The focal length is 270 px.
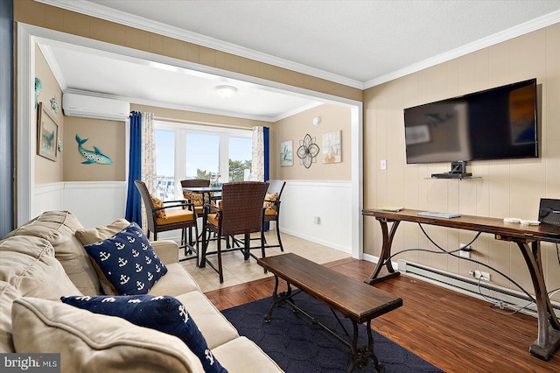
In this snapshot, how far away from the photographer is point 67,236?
54.7 inches

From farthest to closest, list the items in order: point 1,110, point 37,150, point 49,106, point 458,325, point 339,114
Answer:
point 339,114, point 49,106, point 37,150, point 458,325, point 1,110

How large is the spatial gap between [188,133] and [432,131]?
13.4 ft

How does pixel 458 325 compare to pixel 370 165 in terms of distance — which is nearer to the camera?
pixel 458 325

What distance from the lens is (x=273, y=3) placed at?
2045 mm

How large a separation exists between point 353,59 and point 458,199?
6.19ft

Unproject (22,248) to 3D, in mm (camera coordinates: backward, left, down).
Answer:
(-987, 952, 228)

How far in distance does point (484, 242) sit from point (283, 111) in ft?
13.0

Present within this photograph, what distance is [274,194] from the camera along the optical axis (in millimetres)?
4281

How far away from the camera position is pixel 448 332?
78.2 inches

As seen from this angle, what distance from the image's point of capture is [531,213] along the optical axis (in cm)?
229

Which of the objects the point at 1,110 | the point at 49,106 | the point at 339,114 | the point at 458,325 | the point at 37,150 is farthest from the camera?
the point at 339,114

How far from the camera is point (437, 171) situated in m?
2.92

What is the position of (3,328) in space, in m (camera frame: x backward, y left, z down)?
(-0.55, 0.57, 0.29)

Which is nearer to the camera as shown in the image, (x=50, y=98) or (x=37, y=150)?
(x=37, y=150)

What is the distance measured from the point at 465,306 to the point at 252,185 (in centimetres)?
237

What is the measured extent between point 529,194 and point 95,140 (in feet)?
18.1

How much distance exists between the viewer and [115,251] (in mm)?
1470

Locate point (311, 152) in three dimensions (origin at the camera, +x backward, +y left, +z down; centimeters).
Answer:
(-490, -57, -62)

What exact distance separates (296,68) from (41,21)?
2.28m

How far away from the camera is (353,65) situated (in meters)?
3.16

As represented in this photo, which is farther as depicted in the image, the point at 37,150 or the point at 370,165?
the point at 370,165

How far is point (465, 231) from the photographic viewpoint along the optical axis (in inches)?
106
